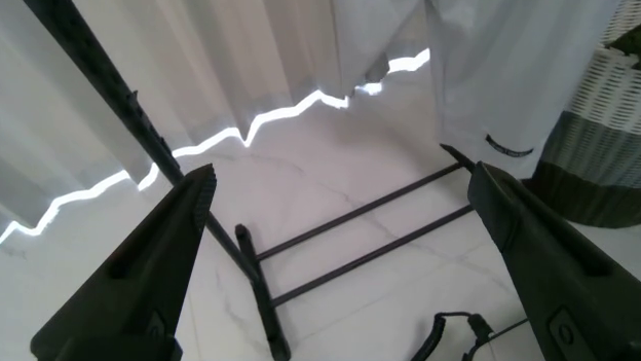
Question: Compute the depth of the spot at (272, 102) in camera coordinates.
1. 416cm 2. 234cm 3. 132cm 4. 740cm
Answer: 3

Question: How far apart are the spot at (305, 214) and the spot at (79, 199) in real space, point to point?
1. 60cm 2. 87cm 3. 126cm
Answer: 2

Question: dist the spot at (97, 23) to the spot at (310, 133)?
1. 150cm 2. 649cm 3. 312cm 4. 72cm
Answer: 4

